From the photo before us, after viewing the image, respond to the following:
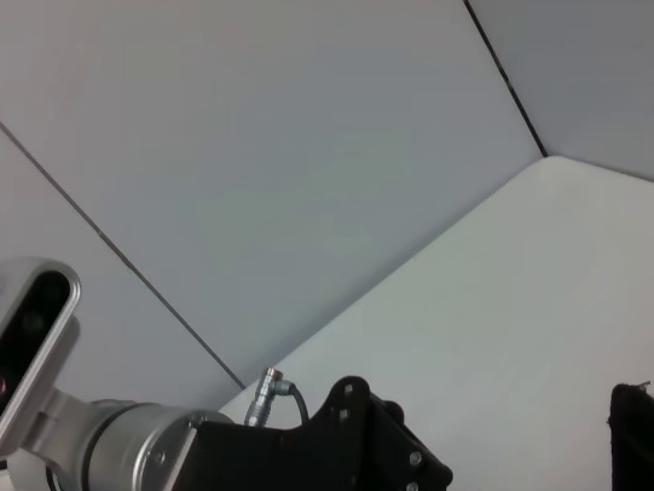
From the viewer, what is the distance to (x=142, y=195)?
0.670m

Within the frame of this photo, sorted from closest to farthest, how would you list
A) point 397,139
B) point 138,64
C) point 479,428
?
point 479,428 < point 138,64 < point 397,139

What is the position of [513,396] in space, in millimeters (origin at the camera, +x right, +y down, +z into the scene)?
(136, 110, 533)

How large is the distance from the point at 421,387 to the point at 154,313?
0.895 ft

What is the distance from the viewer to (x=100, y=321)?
27.32 inches

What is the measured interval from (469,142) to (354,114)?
13.4 centimetres

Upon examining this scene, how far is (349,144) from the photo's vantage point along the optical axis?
72.0 centimetres

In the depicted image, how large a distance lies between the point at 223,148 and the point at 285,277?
0.482ft

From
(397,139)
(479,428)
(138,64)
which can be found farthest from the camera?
(397,139)

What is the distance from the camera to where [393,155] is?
74.0 cm

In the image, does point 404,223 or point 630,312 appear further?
point 404,223

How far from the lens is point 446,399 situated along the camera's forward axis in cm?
56.8

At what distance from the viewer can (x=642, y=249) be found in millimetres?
582

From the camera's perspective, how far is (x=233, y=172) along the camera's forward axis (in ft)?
2.265

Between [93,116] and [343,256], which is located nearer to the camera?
[93,116]

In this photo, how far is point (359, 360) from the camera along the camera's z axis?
0.674 metres

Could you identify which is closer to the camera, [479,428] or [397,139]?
[479,428]

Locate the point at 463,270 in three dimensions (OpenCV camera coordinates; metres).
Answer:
(0.131, 0.024, 0.697)

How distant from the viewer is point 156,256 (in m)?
0.692

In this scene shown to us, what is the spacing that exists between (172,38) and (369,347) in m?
0.326

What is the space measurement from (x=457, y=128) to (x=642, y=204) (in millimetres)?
206

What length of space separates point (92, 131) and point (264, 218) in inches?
6.86

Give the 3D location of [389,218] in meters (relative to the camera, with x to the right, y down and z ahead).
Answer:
(0.065, -0.028, 0.760)
